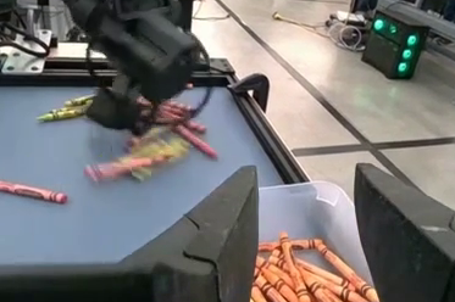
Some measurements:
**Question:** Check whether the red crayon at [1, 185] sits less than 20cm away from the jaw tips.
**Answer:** no

